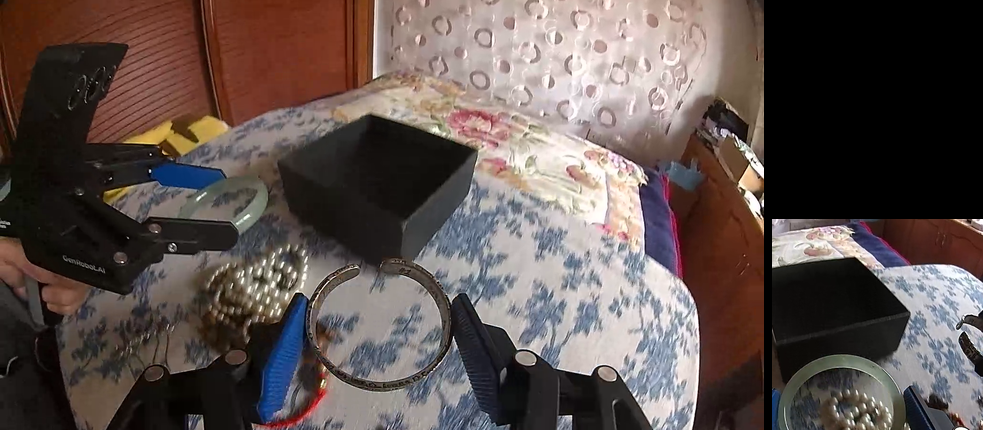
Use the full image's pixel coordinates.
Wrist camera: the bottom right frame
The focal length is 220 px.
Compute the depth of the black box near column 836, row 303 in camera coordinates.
28.8 centimetres.
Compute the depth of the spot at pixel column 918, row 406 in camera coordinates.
9.8 centimetres.
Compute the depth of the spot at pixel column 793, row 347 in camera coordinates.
15.6 centimetres.
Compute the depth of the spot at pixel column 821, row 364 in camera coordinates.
13.0 centimetres.
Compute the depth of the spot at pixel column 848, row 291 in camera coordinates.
29.0 centimetres.
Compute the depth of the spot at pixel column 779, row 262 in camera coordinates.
92.7 centimetres.
